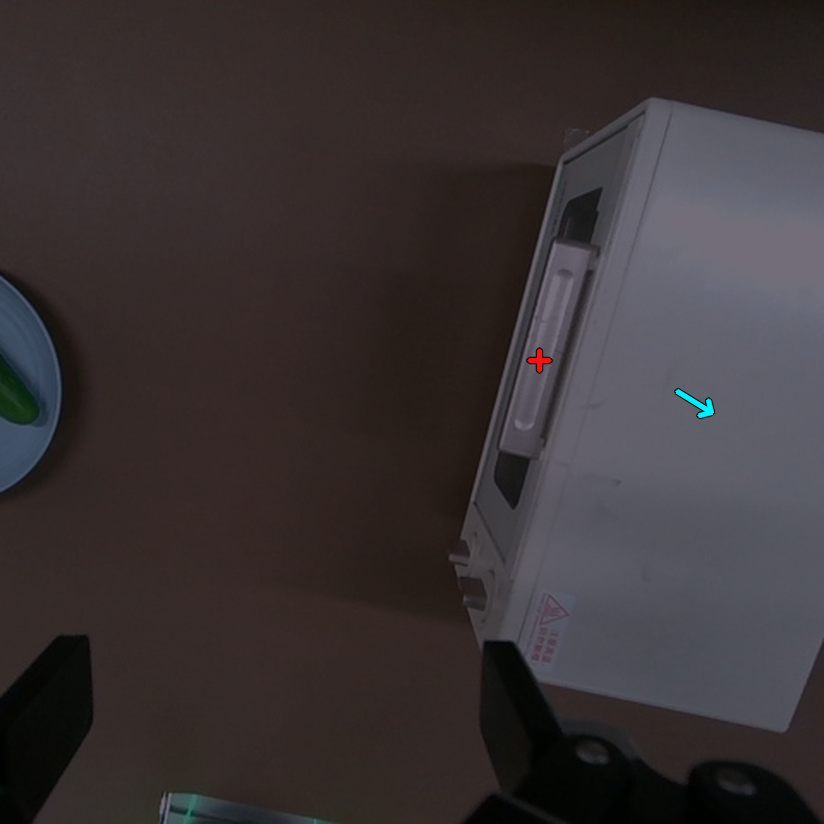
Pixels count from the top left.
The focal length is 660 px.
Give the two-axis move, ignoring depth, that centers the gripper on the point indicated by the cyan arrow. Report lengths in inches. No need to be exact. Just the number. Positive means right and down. [9, -1]
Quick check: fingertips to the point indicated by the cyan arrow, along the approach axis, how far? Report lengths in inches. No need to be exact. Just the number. 9
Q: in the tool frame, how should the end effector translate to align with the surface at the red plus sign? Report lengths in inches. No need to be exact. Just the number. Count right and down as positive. [5, -2]
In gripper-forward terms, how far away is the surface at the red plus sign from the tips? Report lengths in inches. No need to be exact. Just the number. 10
